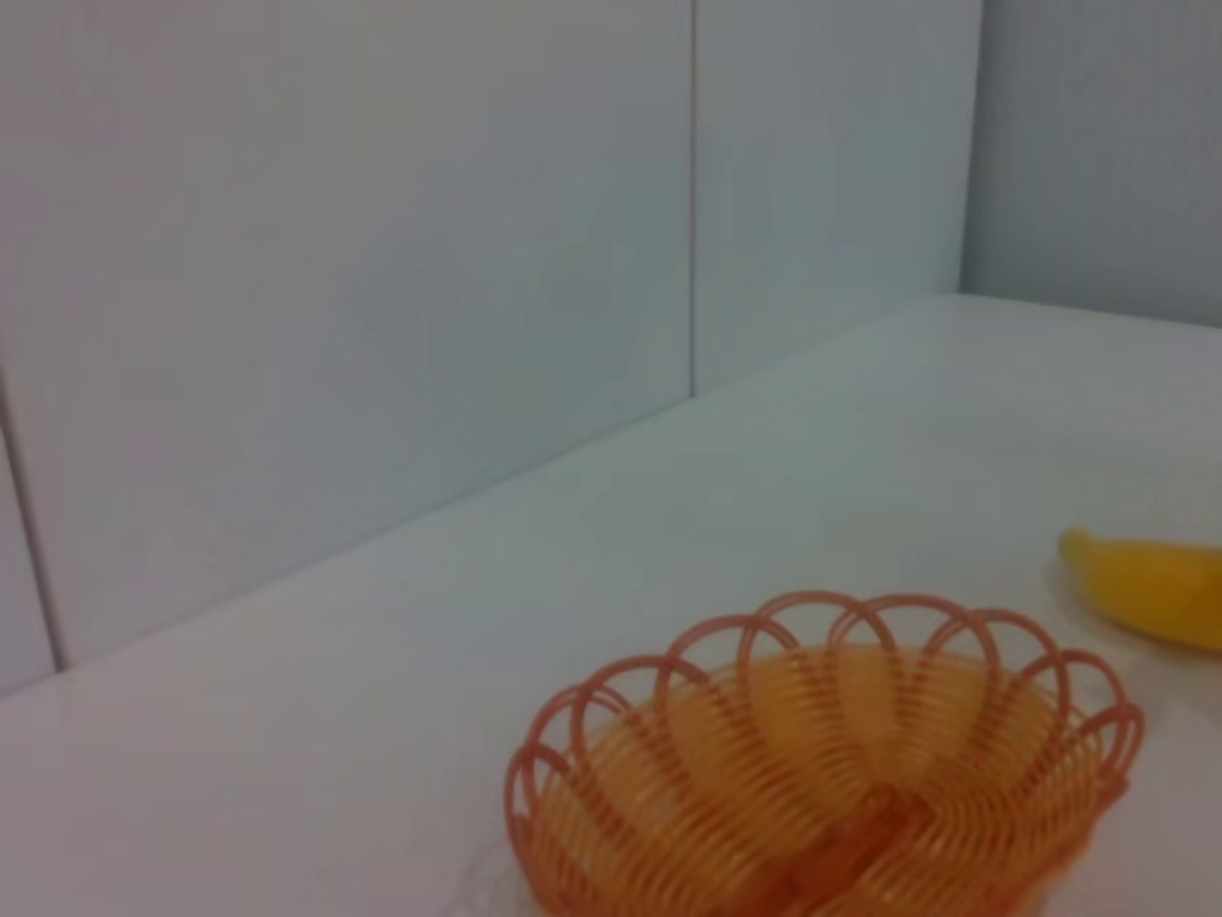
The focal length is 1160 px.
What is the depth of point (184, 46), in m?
0.40
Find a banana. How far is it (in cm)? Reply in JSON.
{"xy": [1158, 581], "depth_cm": 41.2}
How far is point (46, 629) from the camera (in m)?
0.41
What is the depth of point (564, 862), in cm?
29.9
